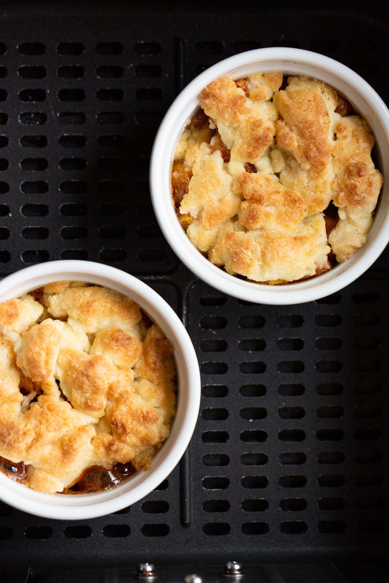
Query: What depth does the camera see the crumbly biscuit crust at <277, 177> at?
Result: About 31.8 cm.
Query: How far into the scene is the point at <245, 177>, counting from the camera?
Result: I'd say 31.1 cm.
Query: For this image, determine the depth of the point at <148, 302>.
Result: Around 30.7 cm.
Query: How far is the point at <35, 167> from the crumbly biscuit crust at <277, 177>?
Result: Just about 9.9 cm.
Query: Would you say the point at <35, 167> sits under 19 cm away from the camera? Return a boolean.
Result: false
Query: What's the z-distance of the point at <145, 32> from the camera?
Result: About 34.3 cm.
